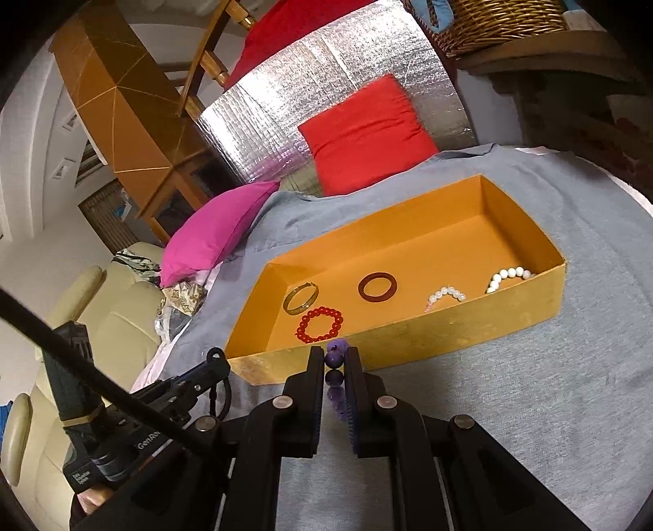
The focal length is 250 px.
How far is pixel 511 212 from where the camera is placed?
212 mm

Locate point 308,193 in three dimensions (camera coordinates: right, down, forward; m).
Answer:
(-0.097, -0.420, 1.058)

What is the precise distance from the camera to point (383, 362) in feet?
0.73

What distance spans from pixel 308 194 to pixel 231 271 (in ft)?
1.86

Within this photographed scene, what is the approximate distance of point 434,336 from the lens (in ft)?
0.62

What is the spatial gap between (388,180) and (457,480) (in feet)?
2.07

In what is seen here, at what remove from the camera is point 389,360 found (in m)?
0.22

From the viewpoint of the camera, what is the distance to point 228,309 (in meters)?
0.54

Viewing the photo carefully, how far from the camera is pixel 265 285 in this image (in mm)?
400

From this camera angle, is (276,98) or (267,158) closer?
(276,98)

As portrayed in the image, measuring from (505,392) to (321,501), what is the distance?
175mm

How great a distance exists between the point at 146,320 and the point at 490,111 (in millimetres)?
1513

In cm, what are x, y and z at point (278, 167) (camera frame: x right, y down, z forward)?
(-22.8, -52.2, 98.5)

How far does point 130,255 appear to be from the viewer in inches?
36.03

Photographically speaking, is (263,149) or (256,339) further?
(263,149)

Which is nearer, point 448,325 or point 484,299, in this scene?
point 484,299

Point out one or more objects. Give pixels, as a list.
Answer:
- cream sofa (102, 319)
- purple bead bracelet (335, 375)

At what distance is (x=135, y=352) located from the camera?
662 millimetres
